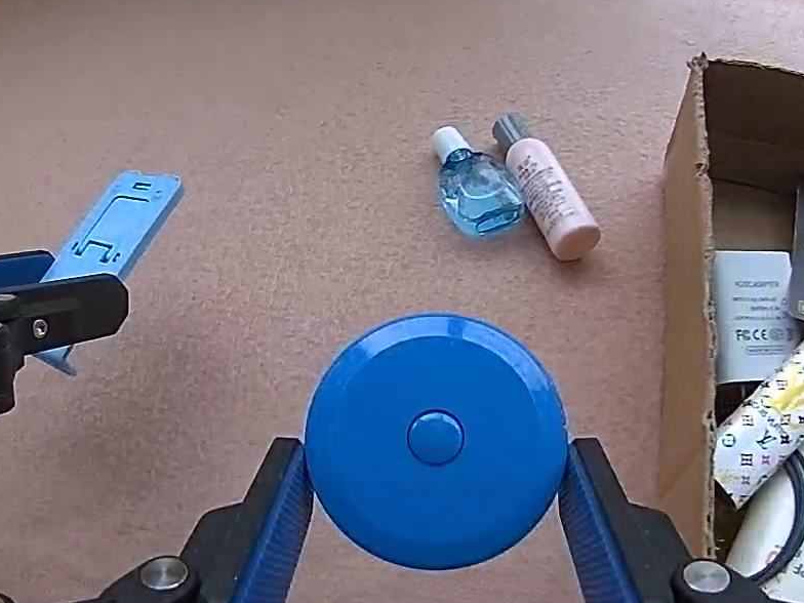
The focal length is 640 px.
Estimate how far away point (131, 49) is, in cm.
34.3
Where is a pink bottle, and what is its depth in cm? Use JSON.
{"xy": [558, 205], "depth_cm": 23.6}
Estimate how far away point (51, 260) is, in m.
0.185
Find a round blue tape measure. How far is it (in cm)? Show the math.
Location: (432, 428)
Opposite edges: (305, 441), (566, 441)
Apparent span = 566 - 305 = 261 px
Real span ≈ 4.6 cm
Depth = focal length * real span / apparent span = 640 * 4.6 / 261 = 11.3 cm
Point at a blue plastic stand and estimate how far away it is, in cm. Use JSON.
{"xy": [135, 205], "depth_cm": 19.1}
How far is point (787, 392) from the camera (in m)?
0.173
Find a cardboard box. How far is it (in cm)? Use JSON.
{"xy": [751, 126], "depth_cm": 23.5}
